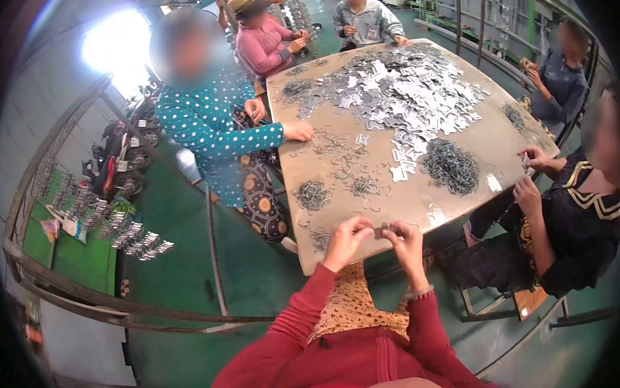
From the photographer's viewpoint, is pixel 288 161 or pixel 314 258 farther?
pixel 288 161

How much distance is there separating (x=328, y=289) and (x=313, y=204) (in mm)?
280

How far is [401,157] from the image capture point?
62.0 cm

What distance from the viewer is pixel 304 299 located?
37.6cm

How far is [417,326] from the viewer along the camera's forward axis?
1.035ft

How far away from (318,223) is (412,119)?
49.5cm

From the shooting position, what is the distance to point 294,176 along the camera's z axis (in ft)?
2.319

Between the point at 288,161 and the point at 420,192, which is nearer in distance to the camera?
the point at 420,192

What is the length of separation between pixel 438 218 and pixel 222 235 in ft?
5.114

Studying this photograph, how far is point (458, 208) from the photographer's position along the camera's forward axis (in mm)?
488

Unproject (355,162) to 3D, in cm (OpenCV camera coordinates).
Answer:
(14.6, -10.0, 66.3)

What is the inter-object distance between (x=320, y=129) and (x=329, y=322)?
0.660m

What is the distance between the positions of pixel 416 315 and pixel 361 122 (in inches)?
26.01

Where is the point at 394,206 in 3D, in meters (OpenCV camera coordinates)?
(0.233, 0.033, 0.551)

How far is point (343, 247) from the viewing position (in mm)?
394

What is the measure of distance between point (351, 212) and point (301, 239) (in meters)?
0.160

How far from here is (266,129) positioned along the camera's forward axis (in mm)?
695

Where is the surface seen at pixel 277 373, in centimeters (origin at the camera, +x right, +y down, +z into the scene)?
(-3.6, 18.9, 16.1)

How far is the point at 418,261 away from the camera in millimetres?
362

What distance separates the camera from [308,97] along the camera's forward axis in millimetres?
926
